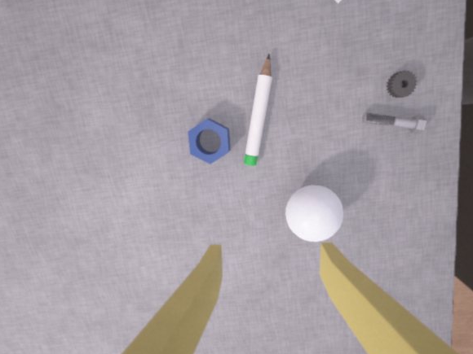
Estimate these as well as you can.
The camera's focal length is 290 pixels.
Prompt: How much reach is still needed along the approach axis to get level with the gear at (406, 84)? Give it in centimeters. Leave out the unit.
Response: 18.2

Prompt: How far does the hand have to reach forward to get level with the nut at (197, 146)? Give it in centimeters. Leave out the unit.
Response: 18.0

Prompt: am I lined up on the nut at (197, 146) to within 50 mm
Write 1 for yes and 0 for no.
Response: 0

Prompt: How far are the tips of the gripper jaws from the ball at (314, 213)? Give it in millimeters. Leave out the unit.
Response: 151

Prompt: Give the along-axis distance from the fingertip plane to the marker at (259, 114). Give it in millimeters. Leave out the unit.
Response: 180

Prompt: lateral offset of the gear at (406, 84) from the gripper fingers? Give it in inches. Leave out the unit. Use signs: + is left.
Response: -5.4

